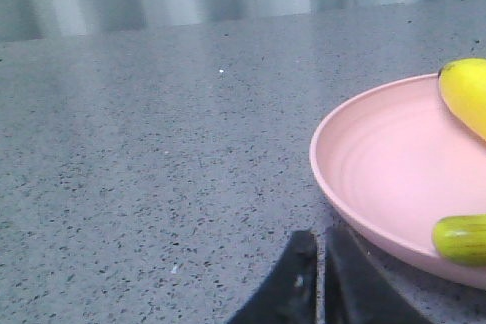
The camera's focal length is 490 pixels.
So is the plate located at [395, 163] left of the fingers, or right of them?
right
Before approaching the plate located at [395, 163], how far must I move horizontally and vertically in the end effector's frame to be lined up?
right by 1.9 inches and down by 1.5 inches
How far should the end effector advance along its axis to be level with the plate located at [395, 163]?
6.7 inches
